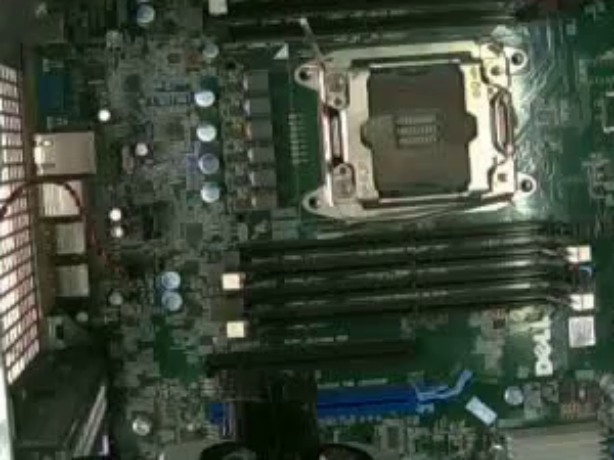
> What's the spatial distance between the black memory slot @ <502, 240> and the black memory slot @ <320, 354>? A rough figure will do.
9 centimeters
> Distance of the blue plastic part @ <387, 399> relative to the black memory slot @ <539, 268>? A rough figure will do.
9 centimeters
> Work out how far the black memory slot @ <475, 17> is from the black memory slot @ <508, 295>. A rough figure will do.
12 centimeters
